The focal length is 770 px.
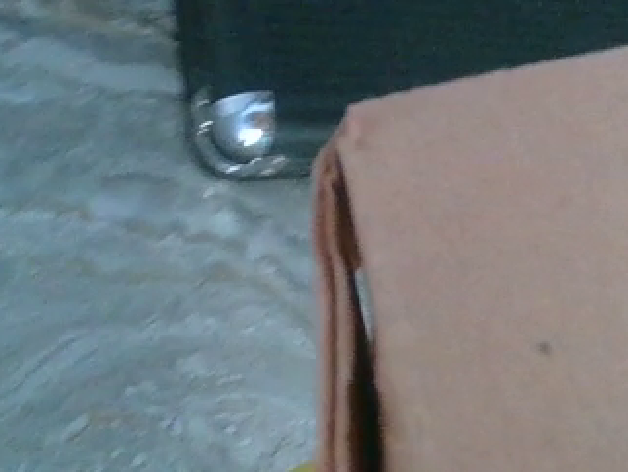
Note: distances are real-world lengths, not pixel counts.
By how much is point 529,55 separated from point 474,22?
2.4 cm

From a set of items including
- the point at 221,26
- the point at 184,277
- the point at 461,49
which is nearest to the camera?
the point at 221,26

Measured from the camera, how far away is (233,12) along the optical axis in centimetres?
23.3

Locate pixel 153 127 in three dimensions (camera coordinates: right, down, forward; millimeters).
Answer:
(-58, -40, 285)

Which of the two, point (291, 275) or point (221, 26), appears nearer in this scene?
point (221, 26)

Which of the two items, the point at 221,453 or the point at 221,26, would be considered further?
the point at 221,453

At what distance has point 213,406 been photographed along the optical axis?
273 millimetres

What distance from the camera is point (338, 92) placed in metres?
0.238

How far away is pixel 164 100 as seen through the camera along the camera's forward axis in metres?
0.288

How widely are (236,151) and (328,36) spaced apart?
1.84 inches

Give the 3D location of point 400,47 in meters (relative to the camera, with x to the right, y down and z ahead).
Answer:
(0.029, -0.062, 0.248)

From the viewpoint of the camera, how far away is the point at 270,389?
0.280 meters

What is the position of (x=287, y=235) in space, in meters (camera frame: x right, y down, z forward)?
(-0.009, 0.000, 0.293)

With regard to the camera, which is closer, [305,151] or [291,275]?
[305,151]

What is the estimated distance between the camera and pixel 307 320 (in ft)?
0.948

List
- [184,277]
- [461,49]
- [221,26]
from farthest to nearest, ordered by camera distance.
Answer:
[184,277] > [461,49] > [221,26]

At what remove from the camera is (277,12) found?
0.775ft

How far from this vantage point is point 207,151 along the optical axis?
0.832 feet

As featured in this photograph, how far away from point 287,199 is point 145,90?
66 mm

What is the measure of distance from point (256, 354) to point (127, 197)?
0.072 m

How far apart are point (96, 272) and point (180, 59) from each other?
0.082m

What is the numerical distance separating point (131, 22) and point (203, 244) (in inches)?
3.45

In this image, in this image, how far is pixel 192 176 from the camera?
0.937 feet
